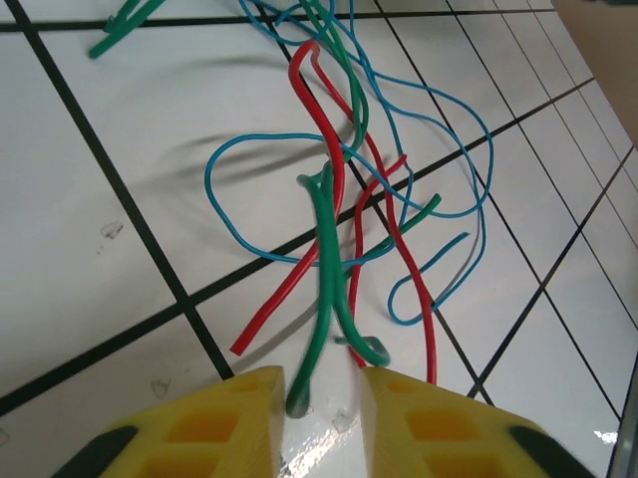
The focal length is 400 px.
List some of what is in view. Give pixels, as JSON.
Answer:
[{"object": "green cable", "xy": [324, 259]}, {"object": "blue cable", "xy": [211, 190]}, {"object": "red cable", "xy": [334, 149]}]

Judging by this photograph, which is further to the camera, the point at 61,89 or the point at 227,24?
the point at 227,24

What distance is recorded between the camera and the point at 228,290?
0.131m

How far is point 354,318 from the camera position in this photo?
6.16 inches

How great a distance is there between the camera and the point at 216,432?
7.4 cm

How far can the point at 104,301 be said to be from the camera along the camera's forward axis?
10.9 centimetres

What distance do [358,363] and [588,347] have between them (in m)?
0.197

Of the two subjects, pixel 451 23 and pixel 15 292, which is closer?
pixel 15 292

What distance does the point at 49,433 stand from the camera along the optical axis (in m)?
0.094

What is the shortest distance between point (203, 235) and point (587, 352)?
25.7 centimetres

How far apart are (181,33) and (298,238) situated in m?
0.094

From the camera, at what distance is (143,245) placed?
0.120 m

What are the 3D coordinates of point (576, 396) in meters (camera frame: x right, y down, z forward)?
(0.152, 0.091, 0.229)

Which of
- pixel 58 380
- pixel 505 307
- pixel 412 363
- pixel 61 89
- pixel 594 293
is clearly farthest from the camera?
pixel 594 293

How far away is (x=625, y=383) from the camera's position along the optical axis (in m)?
0.269

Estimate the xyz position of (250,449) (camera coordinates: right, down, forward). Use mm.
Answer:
(-11, 34, 63)

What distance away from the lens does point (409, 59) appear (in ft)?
0.820

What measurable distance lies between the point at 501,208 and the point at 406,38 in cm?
12.7
